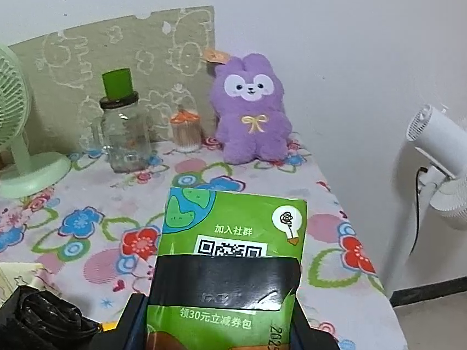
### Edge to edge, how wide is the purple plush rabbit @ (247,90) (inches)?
4.8 inches wide.

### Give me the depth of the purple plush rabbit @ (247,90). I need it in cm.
The purple plush rabbit @ (247,90) sits about 58.6 centimetres away.

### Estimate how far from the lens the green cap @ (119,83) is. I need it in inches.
21.3 inches, roughly.

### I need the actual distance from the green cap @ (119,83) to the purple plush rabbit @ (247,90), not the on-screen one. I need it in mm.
230 millimetres

